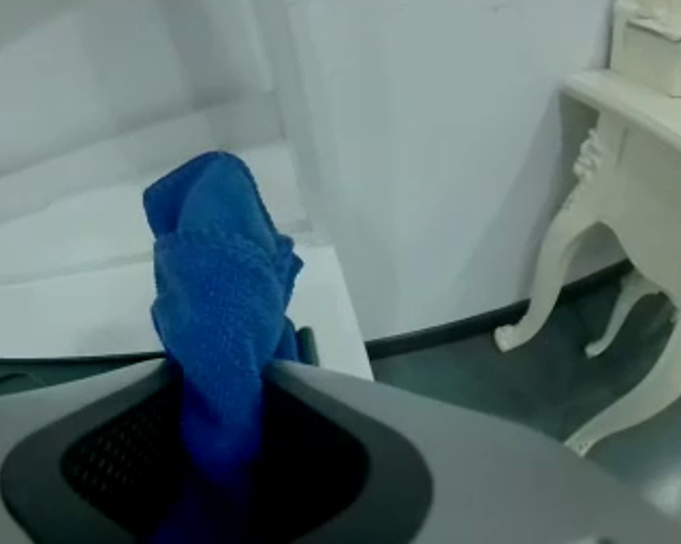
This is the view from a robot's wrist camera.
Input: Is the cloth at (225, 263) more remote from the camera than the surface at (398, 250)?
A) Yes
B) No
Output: B
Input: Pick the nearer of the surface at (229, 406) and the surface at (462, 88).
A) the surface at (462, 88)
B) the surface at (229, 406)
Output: B
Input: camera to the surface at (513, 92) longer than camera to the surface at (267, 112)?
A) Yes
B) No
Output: A
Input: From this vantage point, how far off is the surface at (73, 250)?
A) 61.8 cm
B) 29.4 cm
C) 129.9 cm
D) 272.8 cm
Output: B
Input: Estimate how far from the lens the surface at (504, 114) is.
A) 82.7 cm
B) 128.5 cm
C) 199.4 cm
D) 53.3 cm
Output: D
